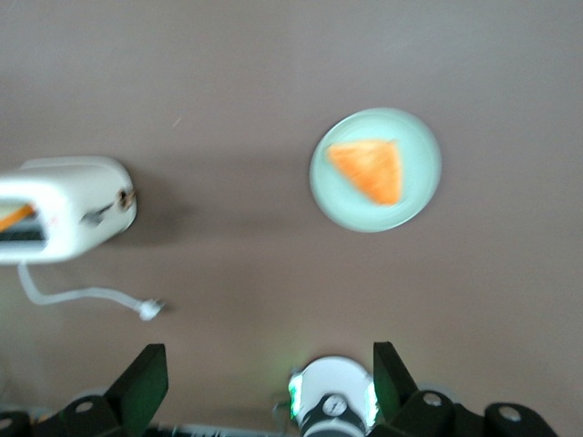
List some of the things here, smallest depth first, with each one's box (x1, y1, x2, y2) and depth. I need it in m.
orange bread slice: [0, 204, 34, 232]; 0.493 m
orange bread slice: [327, 139, 403, 205]; 0.561 m
light green plate: [310, 108, 441, 232]; 0.606 m

